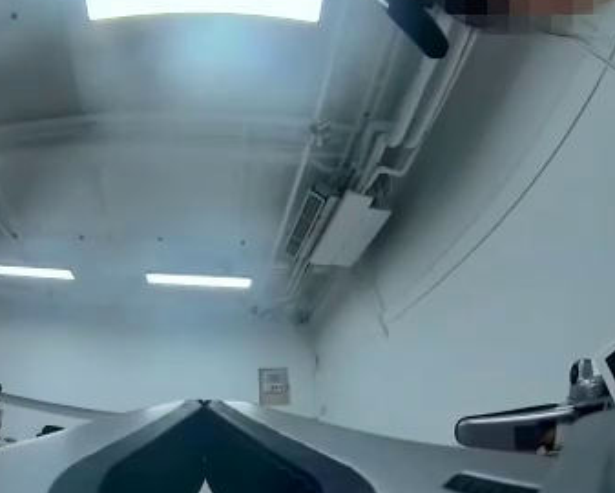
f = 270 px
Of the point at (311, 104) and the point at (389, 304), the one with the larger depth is the point at (389, 304).
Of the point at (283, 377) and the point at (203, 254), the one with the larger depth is the point at (283, 377).
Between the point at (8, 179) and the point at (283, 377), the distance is 470 centimeters.
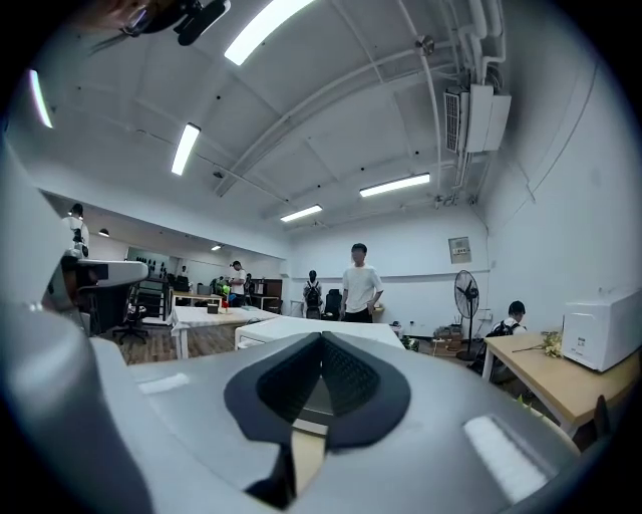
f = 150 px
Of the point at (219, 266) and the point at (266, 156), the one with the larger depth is the point at (219, 266).
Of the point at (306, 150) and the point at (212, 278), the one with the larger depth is the point at (212, 278).
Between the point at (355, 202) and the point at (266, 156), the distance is 246 centimeters.
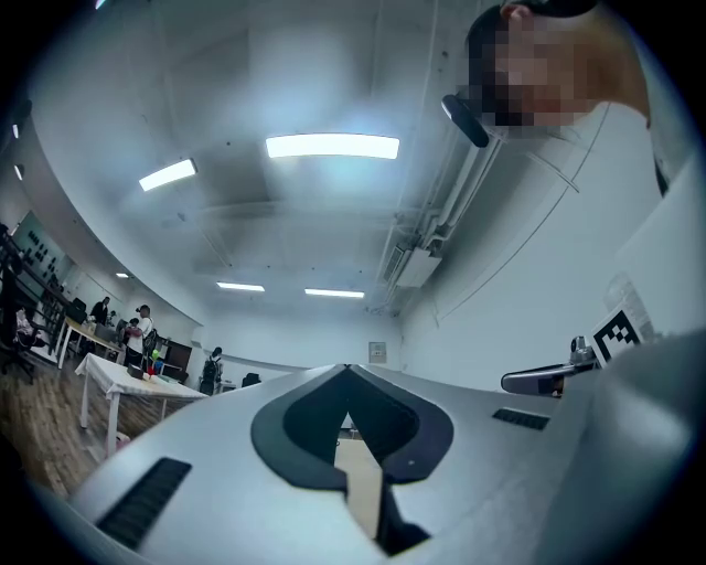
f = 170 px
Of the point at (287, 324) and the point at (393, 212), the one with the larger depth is the point at (287, 324).
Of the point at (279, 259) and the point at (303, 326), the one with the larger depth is the point at (303, 326).
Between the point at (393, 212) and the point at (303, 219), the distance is 147 centimeters.
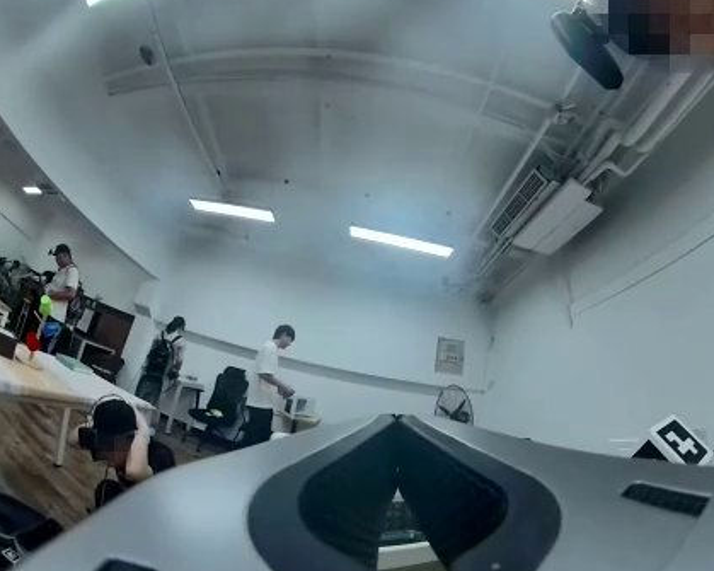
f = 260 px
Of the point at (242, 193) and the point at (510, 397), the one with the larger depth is the point at (242, 193).
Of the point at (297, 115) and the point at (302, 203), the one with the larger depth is the point at (302, 203).
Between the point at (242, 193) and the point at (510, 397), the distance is 484 centimeters.
